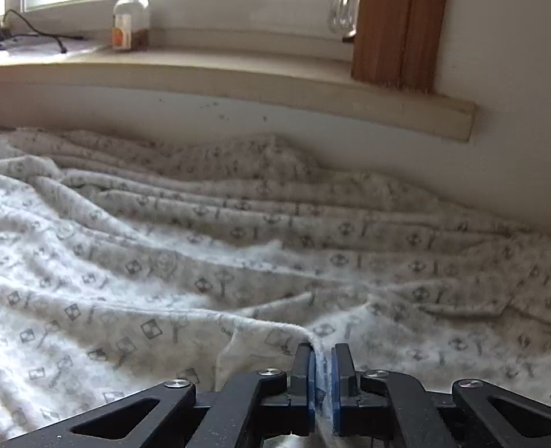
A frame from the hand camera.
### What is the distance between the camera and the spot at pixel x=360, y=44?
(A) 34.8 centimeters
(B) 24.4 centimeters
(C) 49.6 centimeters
A

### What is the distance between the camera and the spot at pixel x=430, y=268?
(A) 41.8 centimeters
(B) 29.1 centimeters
B

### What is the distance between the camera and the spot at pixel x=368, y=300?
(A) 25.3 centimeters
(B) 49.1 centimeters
A

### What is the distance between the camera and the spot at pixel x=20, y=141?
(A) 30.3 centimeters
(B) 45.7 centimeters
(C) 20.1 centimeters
B

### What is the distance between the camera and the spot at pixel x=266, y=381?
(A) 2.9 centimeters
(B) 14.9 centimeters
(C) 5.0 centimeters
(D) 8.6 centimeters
D

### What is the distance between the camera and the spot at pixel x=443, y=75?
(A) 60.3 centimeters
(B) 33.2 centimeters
B

